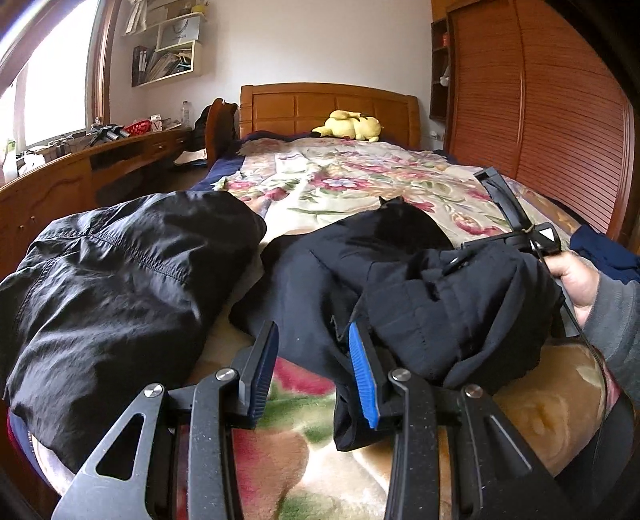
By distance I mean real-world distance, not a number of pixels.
Euclidean distance the spot at (183, 137) to the spot at (303, 142)	34.1 in
distance camera to the plush toy	55.6 in
depth at the headboard	59.9 in
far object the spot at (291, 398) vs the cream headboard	not visible
sensor-to-spot at (301, 184) distance	25.4 in
bed in view	yes
deeper object, the spot at (126, 174) vs the jacket @ (119, 288)	the spot at (126, 174)
